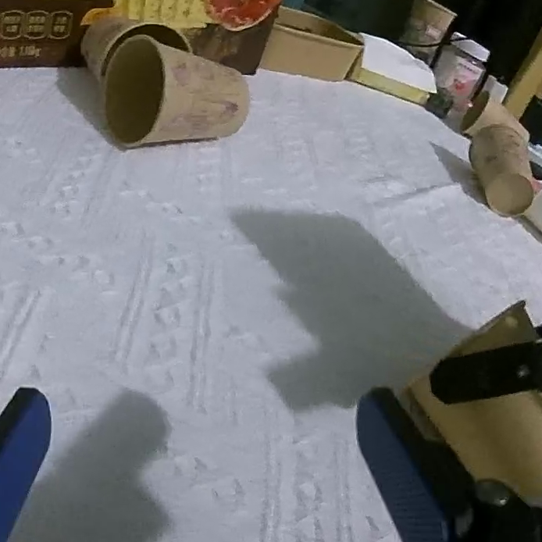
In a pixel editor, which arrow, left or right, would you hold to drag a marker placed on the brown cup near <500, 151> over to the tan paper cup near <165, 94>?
left
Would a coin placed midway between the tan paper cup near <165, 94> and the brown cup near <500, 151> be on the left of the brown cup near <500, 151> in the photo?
yes
